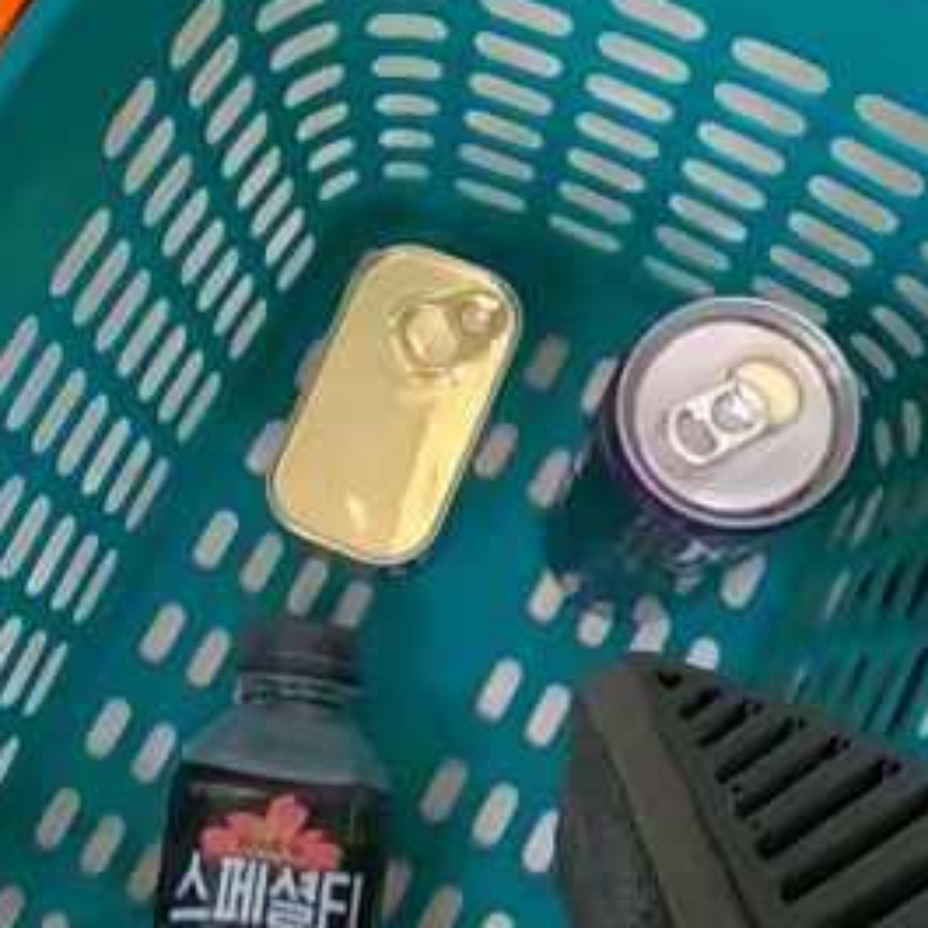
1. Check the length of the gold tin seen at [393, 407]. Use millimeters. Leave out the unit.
101
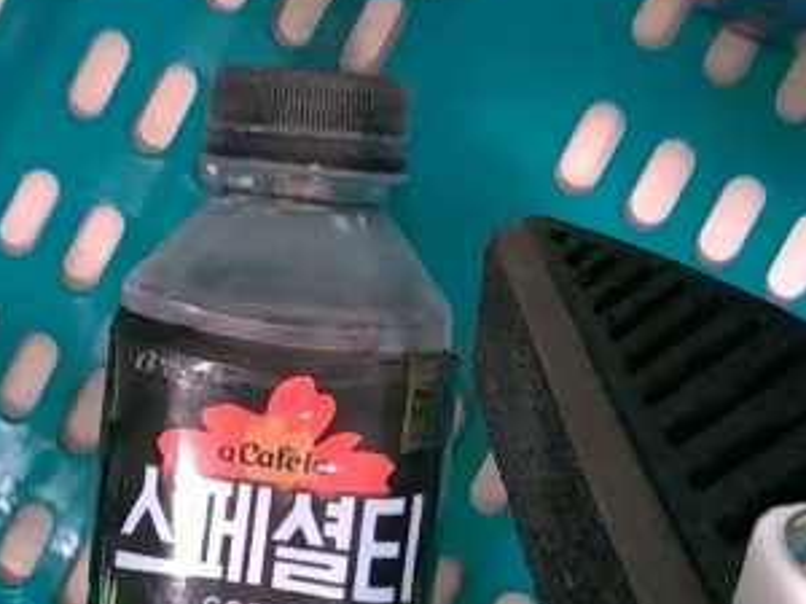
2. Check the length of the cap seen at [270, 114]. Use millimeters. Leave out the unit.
38
